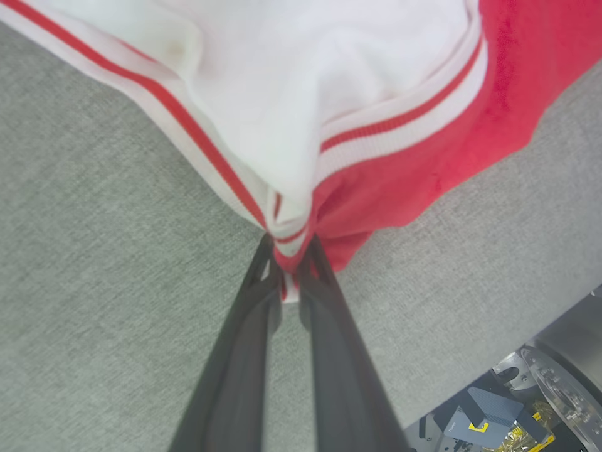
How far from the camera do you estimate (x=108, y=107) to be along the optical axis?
0.325 ft

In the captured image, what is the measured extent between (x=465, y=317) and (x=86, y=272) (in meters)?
0.166

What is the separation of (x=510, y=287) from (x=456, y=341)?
0.123 ft

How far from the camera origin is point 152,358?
0.420ft

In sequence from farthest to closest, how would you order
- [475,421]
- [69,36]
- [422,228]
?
1. [475,421]
2. [422,228]
3. [69,36]

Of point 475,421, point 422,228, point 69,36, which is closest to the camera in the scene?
point 69,36

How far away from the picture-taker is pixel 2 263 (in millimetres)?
110

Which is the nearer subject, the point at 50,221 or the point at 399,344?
the point at 50,221

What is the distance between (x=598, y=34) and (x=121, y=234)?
0.638ft

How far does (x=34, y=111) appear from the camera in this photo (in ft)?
0.319

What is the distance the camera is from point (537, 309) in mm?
159

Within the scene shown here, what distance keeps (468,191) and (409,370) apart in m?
0.093

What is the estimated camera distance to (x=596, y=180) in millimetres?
131

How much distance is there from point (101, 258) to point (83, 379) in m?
0.057

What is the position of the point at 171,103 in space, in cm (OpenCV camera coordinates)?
(-4.2, -4.0, 9.8)

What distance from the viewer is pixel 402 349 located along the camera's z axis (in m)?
0.148

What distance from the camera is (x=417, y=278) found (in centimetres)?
13.4

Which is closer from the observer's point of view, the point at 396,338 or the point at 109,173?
the point at 109,173

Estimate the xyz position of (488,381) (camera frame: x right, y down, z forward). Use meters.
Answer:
(0.278, 0.230, 0.449)

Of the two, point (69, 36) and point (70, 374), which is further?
point (70, 374)

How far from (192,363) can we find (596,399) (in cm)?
41.7

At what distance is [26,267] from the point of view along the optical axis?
4.39 inches

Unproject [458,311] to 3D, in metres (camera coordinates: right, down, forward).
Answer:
(0.075, 0.040, 0.145)
